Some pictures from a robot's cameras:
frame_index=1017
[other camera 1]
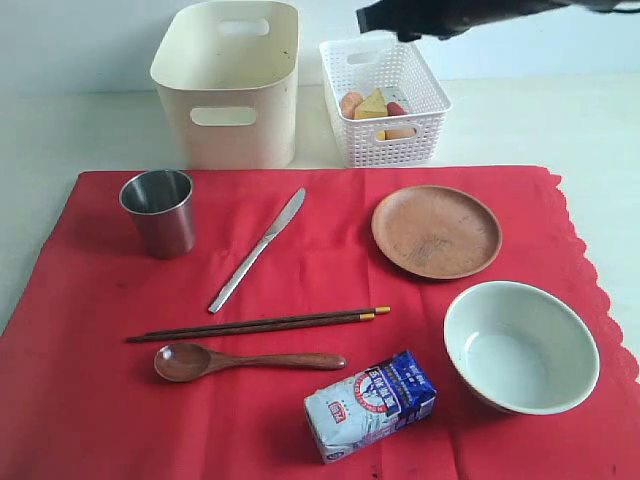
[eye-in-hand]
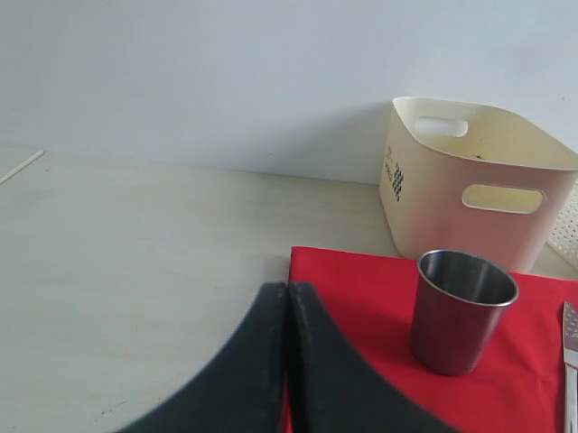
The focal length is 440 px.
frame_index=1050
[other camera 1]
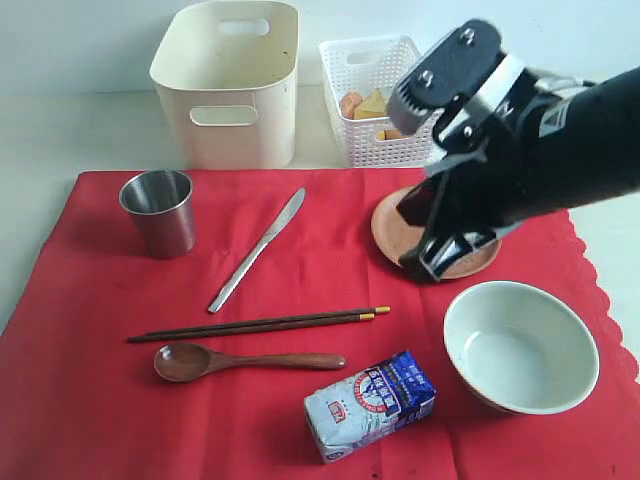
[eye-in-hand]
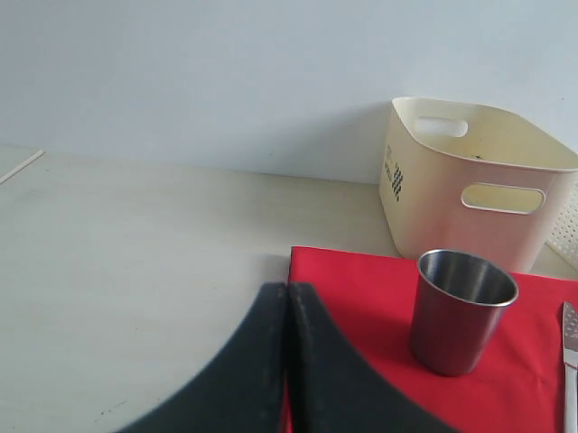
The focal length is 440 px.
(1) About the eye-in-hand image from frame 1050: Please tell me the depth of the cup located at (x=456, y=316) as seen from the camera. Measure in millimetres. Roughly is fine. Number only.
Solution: 330
